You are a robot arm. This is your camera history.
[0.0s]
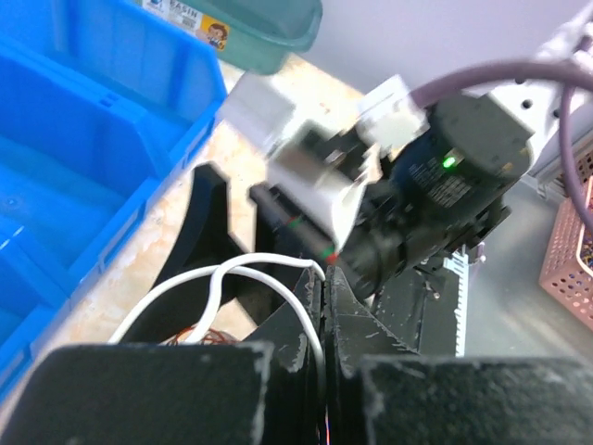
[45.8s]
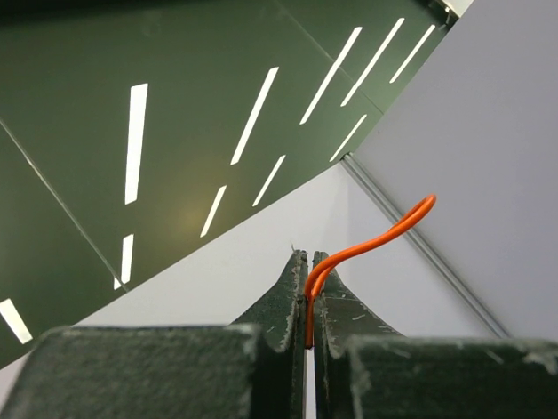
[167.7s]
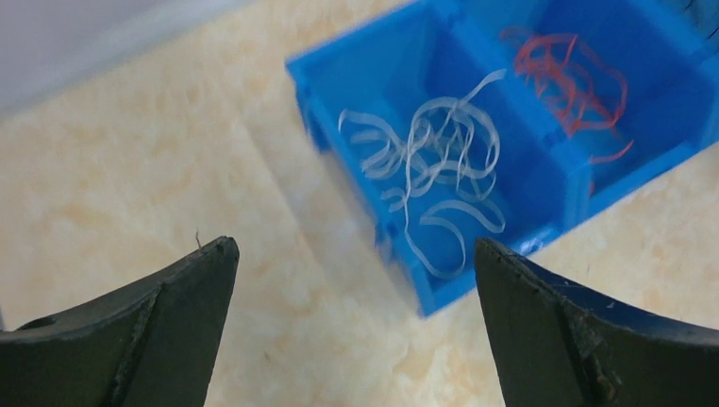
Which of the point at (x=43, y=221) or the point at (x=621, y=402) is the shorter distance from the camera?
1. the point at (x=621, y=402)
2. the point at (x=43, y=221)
1.
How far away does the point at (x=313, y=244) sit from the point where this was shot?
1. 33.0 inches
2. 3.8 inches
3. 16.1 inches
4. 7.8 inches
3.
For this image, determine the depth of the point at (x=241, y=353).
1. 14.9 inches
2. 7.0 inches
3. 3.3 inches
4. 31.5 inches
1.
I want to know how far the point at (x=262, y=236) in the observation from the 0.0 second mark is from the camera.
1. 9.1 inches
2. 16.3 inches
1.
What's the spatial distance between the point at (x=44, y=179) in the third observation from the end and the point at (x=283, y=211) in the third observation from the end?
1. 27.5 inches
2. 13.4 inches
2.
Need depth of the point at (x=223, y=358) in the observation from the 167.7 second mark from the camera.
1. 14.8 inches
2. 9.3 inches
1.
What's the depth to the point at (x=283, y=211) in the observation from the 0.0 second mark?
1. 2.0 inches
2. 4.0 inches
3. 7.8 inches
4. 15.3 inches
3.
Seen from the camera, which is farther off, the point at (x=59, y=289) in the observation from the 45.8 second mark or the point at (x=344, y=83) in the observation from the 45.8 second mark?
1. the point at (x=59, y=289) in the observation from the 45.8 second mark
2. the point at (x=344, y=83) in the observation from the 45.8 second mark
2.
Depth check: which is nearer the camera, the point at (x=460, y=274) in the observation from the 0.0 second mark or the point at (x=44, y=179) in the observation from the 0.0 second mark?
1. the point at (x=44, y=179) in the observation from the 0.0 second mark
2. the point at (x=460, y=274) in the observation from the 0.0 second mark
1.
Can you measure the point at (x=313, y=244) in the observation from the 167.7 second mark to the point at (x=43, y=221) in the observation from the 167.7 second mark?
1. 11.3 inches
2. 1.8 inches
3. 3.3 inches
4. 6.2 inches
1.
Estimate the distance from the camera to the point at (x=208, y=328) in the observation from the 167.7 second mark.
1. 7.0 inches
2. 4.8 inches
2.
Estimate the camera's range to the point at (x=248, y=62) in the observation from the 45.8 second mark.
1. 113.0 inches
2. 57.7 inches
2.
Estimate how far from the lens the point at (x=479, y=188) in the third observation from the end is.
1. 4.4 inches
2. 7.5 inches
2.
